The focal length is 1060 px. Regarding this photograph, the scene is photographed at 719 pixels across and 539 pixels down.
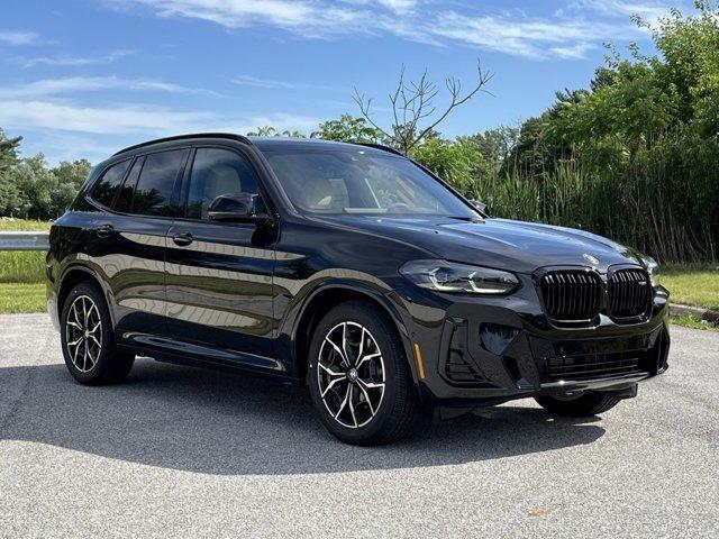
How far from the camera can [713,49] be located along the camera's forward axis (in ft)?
95.9

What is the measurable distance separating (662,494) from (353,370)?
1808 mm

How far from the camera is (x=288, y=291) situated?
6277 millimetres

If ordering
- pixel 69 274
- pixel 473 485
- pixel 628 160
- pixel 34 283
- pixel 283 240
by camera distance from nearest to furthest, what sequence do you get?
pixel 473 485
pixel 283 240
pixel 69 274
pixel 34 283
pixel 628 160

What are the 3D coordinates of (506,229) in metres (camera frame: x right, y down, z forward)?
(0.90, -0.25, 6.52)

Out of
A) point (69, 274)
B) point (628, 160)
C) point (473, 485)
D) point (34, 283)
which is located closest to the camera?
point (473, 485)

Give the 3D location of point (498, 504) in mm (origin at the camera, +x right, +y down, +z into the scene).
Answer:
(628, 1065, 4785)

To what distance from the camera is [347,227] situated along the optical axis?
614cm

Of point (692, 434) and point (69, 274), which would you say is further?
point (69, 274)

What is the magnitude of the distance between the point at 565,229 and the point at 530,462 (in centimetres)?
190

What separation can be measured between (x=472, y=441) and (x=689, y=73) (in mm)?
28412

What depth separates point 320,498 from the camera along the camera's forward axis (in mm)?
4910

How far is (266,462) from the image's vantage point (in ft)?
18.5

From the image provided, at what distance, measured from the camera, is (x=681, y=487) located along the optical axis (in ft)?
16.8

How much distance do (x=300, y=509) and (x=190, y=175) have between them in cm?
341

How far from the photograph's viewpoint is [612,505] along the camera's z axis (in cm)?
477

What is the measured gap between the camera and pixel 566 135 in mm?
28172

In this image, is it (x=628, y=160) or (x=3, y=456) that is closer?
(x=3, y=456)

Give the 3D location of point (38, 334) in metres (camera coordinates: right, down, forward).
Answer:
(-3.63, 0.73, 11.97)

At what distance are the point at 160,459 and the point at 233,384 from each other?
2587 mm

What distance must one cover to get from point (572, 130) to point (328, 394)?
23090mm

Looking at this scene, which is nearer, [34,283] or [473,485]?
[473,485]

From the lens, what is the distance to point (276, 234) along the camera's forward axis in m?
6.45
